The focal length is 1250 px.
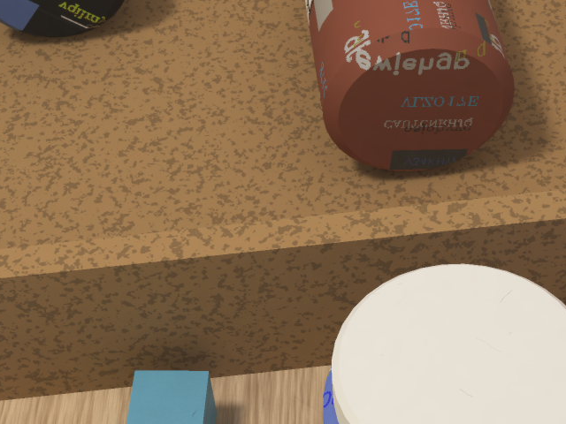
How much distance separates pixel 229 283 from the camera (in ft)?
1.495

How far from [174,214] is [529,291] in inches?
9.44

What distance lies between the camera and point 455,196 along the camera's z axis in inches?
21.73

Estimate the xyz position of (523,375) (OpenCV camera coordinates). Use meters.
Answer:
(0.064, 0.043, 0.329)

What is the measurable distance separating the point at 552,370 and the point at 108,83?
345 mm

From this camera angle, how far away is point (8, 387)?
1.613ft

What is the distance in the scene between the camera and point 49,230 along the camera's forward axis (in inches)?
21.81

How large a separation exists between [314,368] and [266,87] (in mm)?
167

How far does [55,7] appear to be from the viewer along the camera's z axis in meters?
0.623

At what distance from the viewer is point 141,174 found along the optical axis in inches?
22.60

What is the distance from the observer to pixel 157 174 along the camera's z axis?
573 millimetres

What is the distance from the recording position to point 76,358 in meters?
0.481

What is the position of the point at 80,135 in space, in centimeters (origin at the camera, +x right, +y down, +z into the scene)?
(-9.7, -3.6, 59.4)

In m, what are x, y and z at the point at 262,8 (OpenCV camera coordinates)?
(-0.011, -0.106, 0.650)

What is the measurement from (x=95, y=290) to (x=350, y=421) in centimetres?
15.5

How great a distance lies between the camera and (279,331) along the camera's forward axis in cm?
47.9
